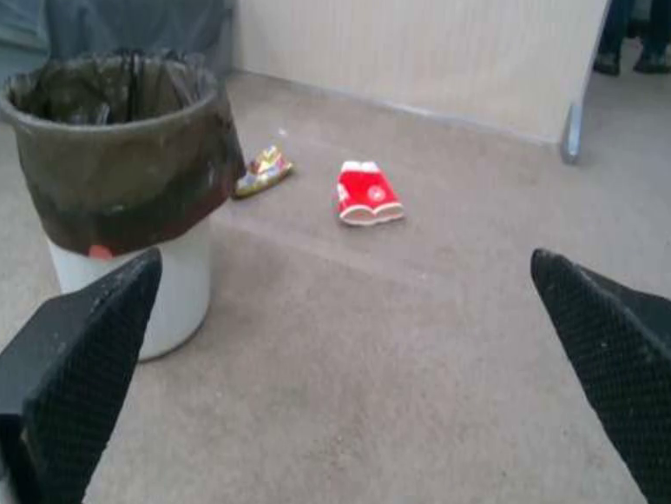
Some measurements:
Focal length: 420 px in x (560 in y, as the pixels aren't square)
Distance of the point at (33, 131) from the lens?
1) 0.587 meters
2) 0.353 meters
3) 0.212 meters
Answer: 2)
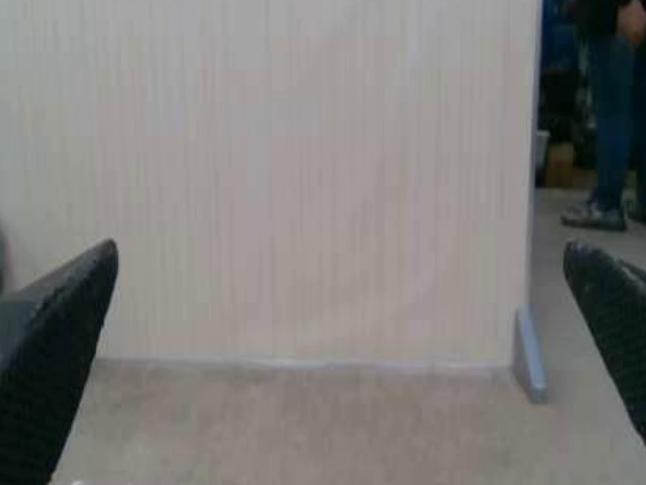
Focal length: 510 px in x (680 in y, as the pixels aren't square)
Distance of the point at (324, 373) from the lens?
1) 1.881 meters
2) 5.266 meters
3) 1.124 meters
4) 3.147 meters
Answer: 3)
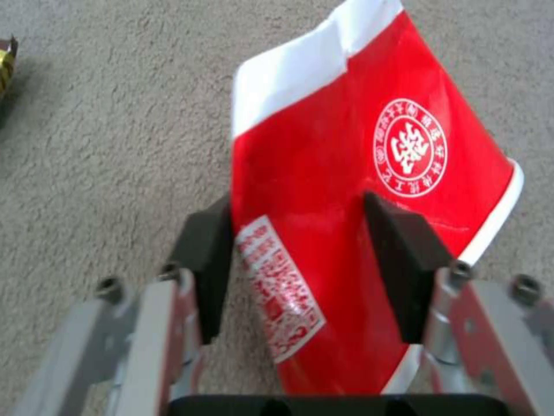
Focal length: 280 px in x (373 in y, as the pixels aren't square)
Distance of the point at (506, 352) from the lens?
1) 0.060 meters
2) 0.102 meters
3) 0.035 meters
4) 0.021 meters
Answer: 1)
